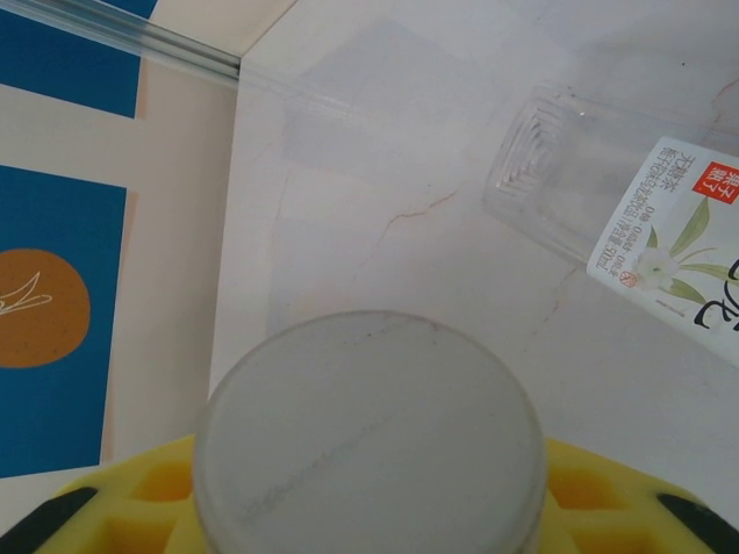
From the viewpoint of this photo, the spot at pixel (x=255, y=295) is 0.574 metres away.
The distance from the camera to the white label @ (x=650, y=220) is 0.163 metres.
Measured from the camera, the farther of the spot at pixel (x=153, y=30) and the spot at pixel (x=506, y=137) is the spot at pixel (x=153, y=30).
The distance between the lens and the spot at pixel (x=632, y=268) is 0.168 metres.
Measured from the camera, the farther of the spot at pixel (x=653, y=65) and the spot at pixel (x=357, y=379) is the spot at pixel (x=653, y=65).
The range from the camera to the spot at pixel (x=460, y=168) is 0.310 metres.
